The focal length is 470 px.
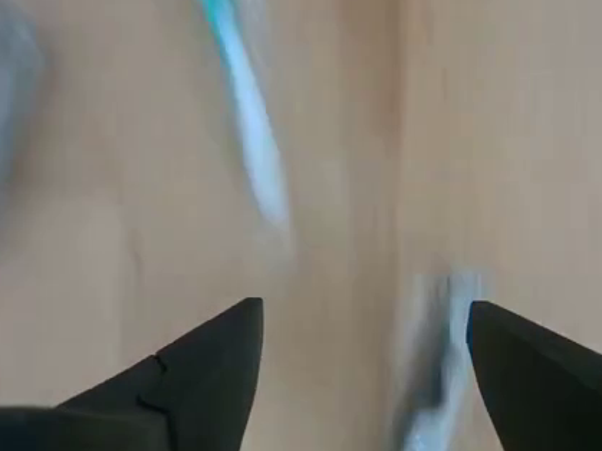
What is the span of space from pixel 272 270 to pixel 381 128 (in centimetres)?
6.0

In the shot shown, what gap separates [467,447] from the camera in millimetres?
154

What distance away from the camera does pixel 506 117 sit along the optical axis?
15.8cm

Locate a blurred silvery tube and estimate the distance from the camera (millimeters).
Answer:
(428, 378), 153 millimeters

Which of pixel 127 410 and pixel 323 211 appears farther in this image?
pixel 323 211

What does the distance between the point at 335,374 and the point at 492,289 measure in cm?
6.0

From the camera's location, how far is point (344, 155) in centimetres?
15.8

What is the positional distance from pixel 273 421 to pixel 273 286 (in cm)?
4.5

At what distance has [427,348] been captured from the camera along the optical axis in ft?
0.509

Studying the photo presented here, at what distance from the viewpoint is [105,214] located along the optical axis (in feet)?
0.514

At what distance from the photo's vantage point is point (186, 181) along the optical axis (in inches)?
6.18

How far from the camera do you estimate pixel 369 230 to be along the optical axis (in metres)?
0.157

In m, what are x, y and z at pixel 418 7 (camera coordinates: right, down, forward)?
(0.041, -0.074, 0.160)

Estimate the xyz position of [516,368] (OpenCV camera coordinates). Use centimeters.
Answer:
(3.9, 2.6, 8.1)

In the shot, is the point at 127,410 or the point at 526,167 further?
the point at 526,167

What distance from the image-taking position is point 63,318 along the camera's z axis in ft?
0.509

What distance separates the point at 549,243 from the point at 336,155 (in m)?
0.079

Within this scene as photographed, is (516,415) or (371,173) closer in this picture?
(516,415)
